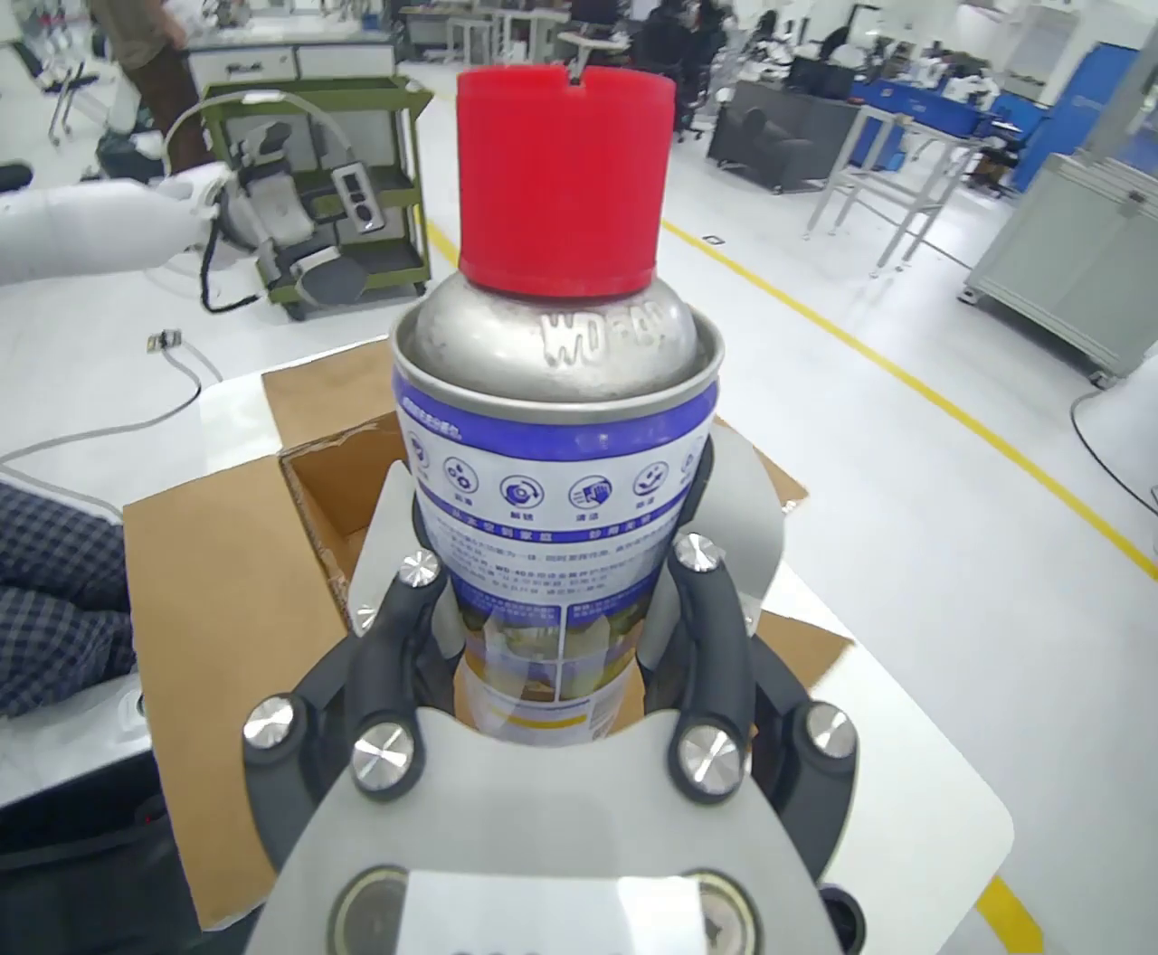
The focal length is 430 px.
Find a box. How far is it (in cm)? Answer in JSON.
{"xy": [242, 558], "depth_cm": 31.4}
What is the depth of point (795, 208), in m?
3.21
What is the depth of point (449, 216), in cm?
238.4
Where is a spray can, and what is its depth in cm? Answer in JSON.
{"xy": [556, 386], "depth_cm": 6.4}
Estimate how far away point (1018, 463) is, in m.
1.56
